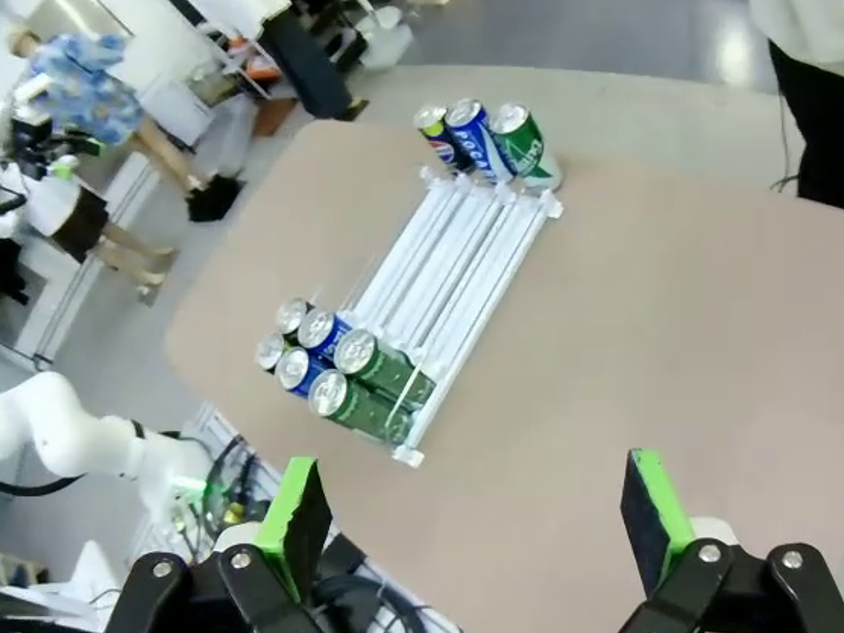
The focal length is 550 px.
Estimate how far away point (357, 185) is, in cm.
95.2
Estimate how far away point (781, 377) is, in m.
0.501
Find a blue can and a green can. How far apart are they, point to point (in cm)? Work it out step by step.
Blue can: at (466, 119), depth ≈ 69.2 cm
Green can: at (513, 126), depth ≈ 64.8 cm
Difference in the image plane ≈ 6.3 cm
Depth difference = 69.2 − 64.8 = 4.4 cm
Straight-line distance = √(difference in the image plane² + depth difference²) = √(6.3² + 4.4²) = 7.7 cm
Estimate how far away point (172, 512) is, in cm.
89.6
